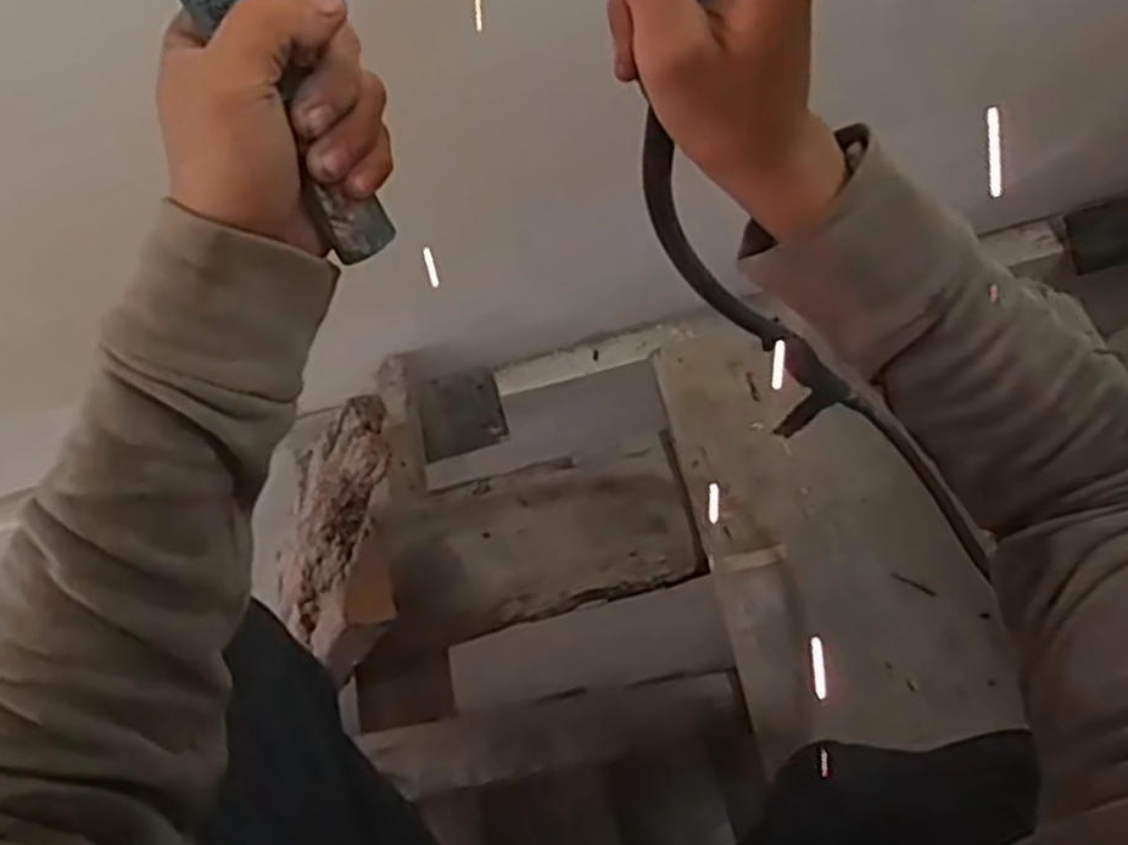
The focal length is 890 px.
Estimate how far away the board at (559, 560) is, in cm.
77.5
